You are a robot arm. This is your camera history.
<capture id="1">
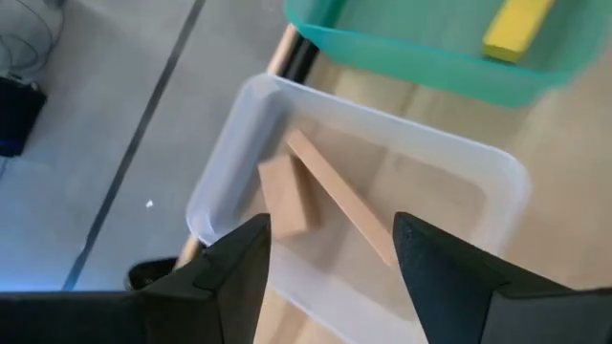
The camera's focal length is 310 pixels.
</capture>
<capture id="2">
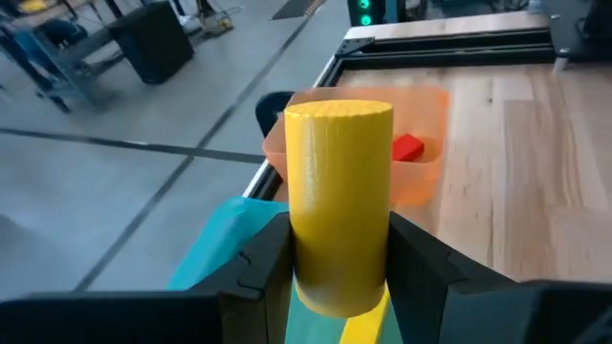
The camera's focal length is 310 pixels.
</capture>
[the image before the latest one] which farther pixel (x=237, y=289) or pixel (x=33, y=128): pixel (x=33, y=128)
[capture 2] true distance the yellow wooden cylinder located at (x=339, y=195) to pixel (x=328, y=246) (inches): 0.6
